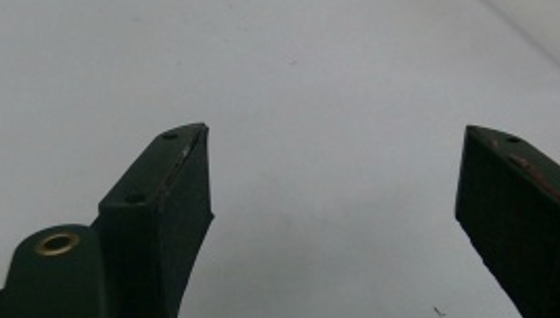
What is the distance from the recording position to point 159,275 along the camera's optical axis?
0.238 feet

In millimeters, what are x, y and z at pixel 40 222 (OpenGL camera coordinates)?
(-85, -23, -165)

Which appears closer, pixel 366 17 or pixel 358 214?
pixel 358 214

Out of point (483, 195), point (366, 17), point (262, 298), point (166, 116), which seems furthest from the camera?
point (366, 17)

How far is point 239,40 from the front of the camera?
22.1cm

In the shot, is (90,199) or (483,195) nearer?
(483,195)

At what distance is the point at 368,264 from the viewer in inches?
6.31

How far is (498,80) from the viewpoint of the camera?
213 millimetres

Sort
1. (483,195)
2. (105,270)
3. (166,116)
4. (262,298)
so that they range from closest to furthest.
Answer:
(105,270) < (483,195) < (262,298) < (166,116)

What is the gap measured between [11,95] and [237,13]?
0.365 feet

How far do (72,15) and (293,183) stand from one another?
145mm

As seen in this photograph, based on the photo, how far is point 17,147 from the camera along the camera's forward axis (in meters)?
0.18

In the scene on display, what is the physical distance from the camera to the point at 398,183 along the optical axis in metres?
0.18

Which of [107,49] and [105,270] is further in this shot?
[107,49]

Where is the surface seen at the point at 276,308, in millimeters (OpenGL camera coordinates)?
(-1, -49, -151)

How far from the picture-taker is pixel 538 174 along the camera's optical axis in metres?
0.08

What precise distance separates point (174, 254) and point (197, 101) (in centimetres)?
12.9

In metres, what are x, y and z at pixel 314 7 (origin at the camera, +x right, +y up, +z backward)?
(0.019, 0.081, -0.238)

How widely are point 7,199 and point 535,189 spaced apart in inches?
6.76

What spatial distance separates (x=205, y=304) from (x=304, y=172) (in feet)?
0.20

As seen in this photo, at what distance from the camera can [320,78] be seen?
0.21m

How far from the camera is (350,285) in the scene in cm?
15.6

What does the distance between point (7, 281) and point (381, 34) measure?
205 mm
